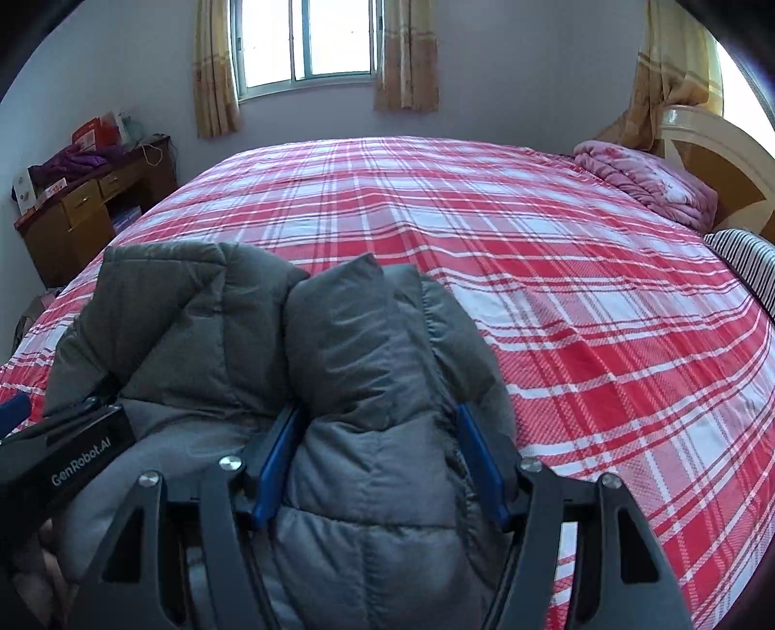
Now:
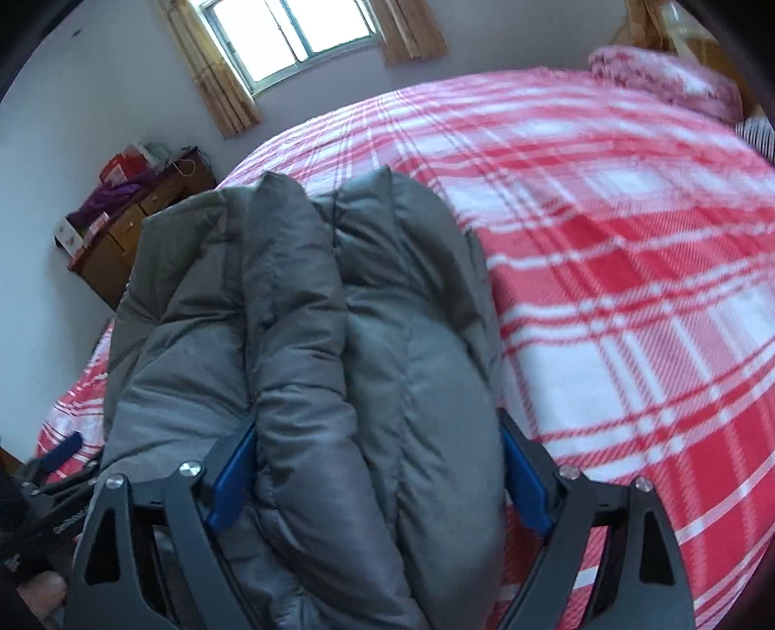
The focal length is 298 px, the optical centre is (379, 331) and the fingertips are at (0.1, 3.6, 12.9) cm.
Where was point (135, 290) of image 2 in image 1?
[89, 330]
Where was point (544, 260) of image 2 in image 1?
[547, 389]
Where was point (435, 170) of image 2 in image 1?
[436, 255]
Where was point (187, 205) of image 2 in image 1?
[170, 250]
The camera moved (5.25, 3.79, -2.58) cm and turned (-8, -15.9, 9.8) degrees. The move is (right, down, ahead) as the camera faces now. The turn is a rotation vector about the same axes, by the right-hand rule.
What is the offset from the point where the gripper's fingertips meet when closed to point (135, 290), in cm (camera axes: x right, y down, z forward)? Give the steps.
In image 1: (89, 330)
Lens distortion: too large to triangulate
Estimated depth ≈ 16.6 cm
Right of the camera ≈ -18.4 cm
Down from the camera ≈ -3.1 cm
Offset = (right, down, depth) − fingertips = (-18.4, -3.1, 16.6) − (0.1, 3.6, 12.9) = (-18.5, -6.7, 3.7) cm
Between the fingers? no
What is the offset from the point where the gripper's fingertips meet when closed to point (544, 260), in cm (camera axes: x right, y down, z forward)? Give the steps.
In image 1: (547, 389)
Lens distortion: large, but it has little effect on this depth
With the camera's turn undone = (547, 389) rotated by (8, 15.9, -9.8) degrees = (683, 311)
Shift in x = 683 − 544 = 139 px
Pixels from centre = 683 − 379 = 304 px
Depth = (focal length × move right − pixels from centre × move ahead) / shift = (298 × 5.25 − 304 × (-2.58)) / 139 = (1564.5 − (-784.32)) / 139 = 2348.82 / 139 = 16.9 cm
Right of the camera ≈ 10.8 cm
Down from the camera ≈ -4.6 cm
Offset = (right, down, depth) − fingertips = (10.8, -4.6, 16.9) − (0.1, 3.6, 12.9) = (10.7, -8.2, 4.0) cm
Between the fingers? no
